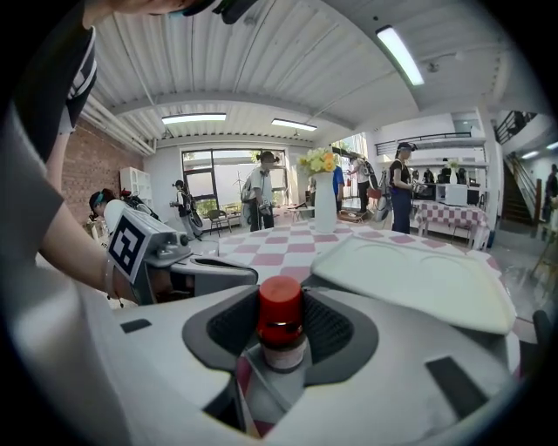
**Question:** Where in the image can you see the bottle?
**Answer:** (281, 325)

**Question:** Pixel (396, 260) closer than pixel (188, 134)?
**Answer:** Yep

**Question:** What's the distance to pixel (165, 190) from the camera position? Answer in meters.
**Answer:** 3.24 m

